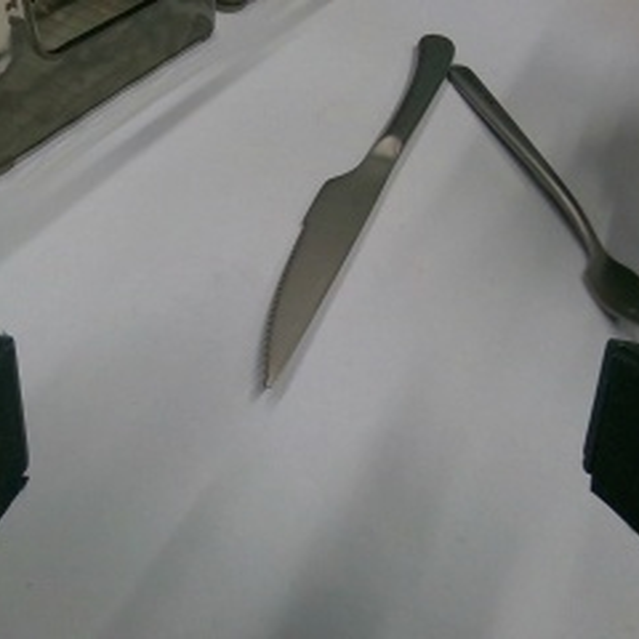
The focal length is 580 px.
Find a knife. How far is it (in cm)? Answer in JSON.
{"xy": [336, 216], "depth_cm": 20.9}
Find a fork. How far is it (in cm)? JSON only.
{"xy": [624, 296], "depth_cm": 19.5}
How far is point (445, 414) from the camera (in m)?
0.163
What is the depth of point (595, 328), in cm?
18.7
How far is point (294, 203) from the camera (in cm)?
21.3
